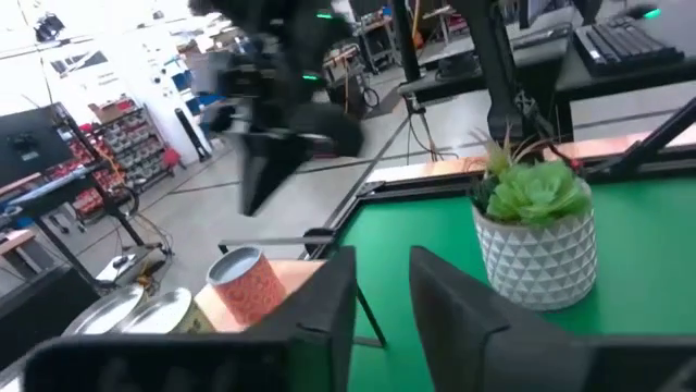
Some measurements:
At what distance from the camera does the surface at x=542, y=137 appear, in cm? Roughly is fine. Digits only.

55

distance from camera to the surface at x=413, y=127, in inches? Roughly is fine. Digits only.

52

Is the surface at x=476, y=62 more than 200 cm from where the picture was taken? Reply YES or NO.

NO

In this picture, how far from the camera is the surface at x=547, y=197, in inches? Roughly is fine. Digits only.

15

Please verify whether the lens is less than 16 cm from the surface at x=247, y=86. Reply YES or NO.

NO

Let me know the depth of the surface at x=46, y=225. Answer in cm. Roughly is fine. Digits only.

272

